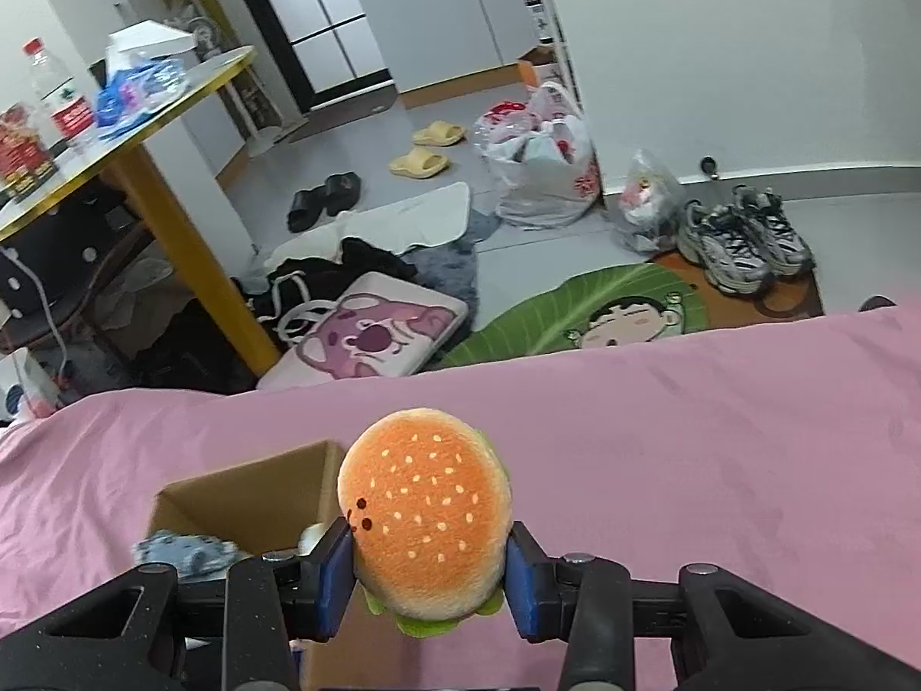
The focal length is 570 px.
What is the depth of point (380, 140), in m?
2.185
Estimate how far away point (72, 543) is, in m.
0.486
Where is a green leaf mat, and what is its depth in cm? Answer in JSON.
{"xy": [605, 315], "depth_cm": 108.3}
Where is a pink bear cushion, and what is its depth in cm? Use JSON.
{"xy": [372, 338], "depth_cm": 111.7}
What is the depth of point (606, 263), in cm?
119.1
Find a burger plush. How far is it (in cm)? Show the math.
Pixel: (426, 525)
Endpoints: (400, 411), (460, 618)
Size in pixels = sqrt((460 - 400)^2 + (618 - 411)^2) = 216 px
True size ≈ 4.9 cm
Depth = focal length * true size / size in pixels = 570 * 4.9 / 216 = 12.9 cm
